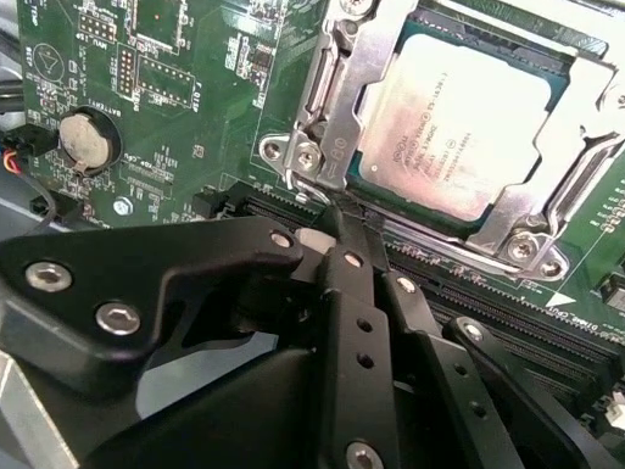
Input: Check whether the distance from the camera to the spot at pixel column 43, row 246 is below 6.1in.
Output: yes
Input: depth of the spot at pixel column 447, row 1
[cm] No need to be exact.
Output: about 12cm
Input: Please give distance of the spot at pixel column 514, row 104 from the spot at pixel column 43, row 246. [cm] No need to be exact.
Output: about 11cm
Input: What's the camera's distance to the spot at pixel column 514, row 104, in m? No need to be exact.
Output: about 0.12m
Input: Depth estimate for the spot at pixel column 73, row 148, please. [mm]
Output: about 173mm
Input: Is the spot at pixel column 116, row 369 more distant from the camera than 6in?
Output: no
